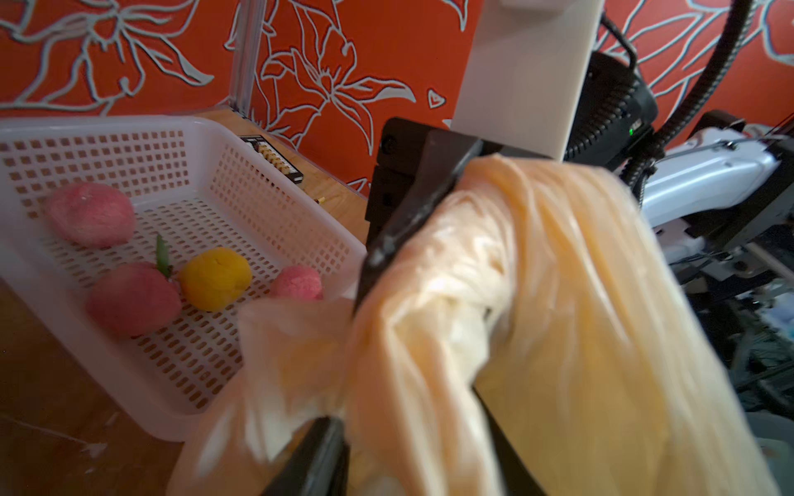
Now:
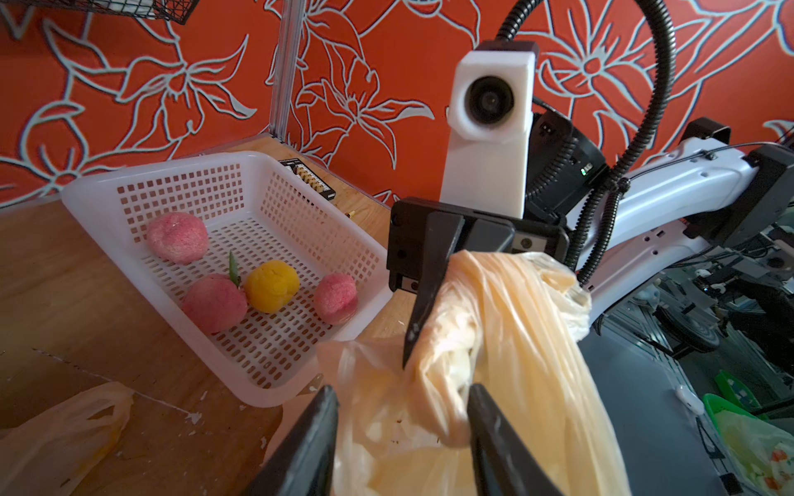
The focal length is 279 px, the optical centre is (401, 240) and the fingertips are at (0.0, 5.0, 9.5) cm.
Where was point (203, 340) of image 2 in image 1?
[100, 350]
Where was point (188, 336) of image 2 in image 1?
[78, 342]
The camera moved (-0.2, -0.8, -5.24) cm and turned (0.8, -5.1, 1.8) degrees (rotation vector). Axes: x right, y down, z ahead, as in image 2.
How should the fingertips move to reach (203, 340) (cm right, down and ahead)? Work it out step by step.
In image 1: (100, 350)
Lens distortion: small
Corrected for the turn = (100, 350) rotated by (-0.8, 5.1, -1.8) degrees = (151, 353)
Disparity in x = 151 - 203 = -52 px
Pixels from centre = 151 - 401 = -250 px
Depth = (focal length · move right - pixels from centre · move ahead) / disparity = (279 · (-0.2) - (-250) · (-5.24)) / (-52) = (-55.8 - 1310) / (-52) = -1365.8 / (-52) = 26.3 cm
Right of the camera ≈ -18.7 cm
Down from the camera ≈ 8.9 cm
From the fingertips = (right, down, depth) - fingertips = (-18.7, 8.9, 26.3) - (0.0, 5.0, 9.5) = (-18.7, 3.9, 16.8) cm
Would closing now pinch that exact spot? no
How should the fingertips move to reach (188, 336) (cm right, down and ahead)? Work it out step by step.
In image 1: (78, 342)
Lens distortion: small
Corrected for the turn = (78, 342) rotated by (-0.8, 5.1, -1.8) degrees = (132, 346)
Disparity in x = 132 - 188 = -56 px
Pixels from centre = 132 - 401 = -269 px
Depth = (focal length · move right - pixels from centre · move ahead) / disparity = (279 · (-0.2) - (-269) · (-5.24)) / (-56) = (-55.8 - 1409.56) / (-56) = -1465.36 / (-56) = 26.2 cm
Right of the camera ≈ -20.1 cm
Down from the camera ≈ 8.5 cm
From the fingertips = (right, down, depth) - fingertips = (-20.1, 8.5, 26.2) - (0.0, 5.0, 9.5) = (-20.1, 3.5, 16.7) cm
Would closing now pinch that exact spot? no
